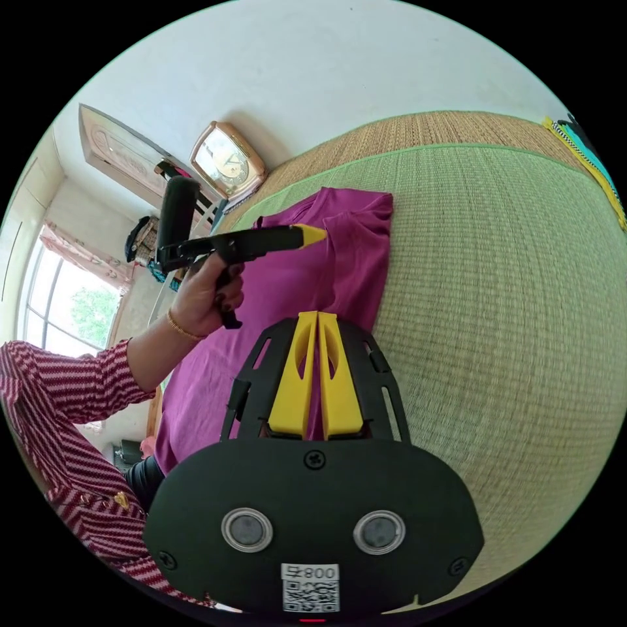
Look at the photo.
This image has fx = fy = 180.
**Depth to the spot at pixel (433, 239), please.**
Somewhere near 0.171 meters.

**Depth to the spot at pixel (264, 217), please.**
Somewhere near 0.391 meters.

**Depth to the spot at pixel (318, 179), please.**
Somewhere near 0.371 meters.

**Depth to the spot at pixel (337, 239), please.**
Somewhere near 0.216 meters.

